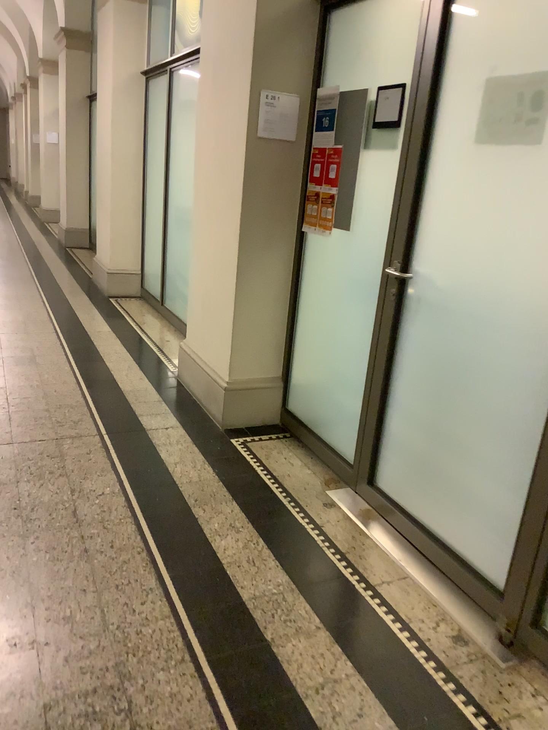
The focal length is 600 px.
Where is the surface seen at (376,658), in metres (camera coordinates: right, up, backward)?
(0.31, -0.90, -1.81)

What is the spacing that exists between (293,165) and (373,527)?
181cm

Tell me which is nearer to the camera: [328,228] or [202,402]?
[328,228]

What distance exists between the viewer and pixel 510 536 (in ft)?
6.44

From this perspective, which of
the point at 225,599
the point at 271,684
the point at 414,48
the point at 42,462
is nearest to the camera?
the point at 271,684

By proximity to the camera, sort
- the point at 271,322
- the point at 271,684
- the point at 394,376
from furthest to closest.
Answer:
the point at 271,322 > the point at 394,376 > the point at 271,684

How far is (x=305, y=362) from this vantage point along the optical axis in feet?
10.8

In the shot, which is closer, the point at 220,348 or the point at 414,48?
the point at 414,48

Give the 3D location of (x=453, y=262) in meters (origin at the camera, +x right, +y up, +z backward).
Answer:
(0.65, 0.34, -2.18)

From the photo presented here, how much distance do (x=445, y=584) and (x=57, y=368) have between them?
288 centimetres

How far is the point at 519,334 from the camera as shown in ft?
6.32

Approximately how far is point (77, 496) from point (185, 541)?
557mm

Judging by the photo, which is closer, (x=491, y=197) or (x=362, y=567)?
(x=491, y=197)

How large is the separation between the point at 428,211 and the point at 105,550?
1.74 m

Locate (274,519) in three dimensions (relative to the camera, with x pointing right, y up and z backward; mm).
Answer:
(4, -668, -2492)

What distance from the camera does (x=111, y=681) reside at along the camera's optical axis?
64.6 inches

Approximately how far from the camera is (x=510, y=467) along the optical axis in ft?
6.47

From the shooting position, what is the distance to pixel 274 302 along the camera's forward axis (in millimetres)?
3287

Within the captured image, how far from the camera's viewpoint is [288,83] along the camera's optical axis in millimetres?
2926

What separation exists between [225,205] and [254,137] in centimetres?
43

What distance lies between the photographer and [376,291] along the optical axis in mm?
2535

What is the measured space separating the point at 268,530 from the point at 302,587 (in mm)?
358

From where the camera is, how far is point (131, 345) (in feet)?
15.4
